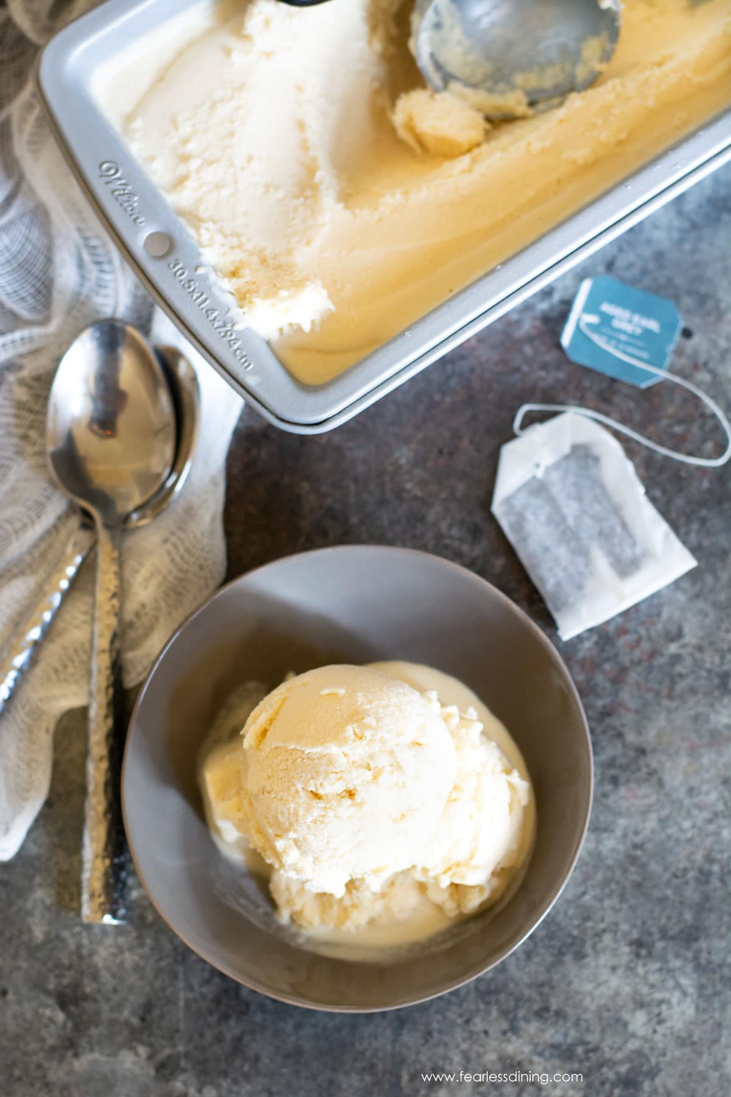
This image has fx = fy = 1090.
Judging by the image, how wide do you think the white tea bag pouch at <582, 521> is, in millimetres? 48 mm.
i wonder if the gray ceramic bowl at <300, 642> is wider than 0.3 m No.
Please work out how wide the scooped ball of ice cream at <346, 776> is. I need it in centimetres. 6.3 cm.
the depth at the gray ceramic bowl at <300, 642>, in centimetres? 35.0 cm.
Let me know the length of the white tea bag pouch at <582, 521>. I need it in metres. 0.069 m.
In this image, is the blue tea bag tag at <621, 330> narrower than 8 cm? Yes.
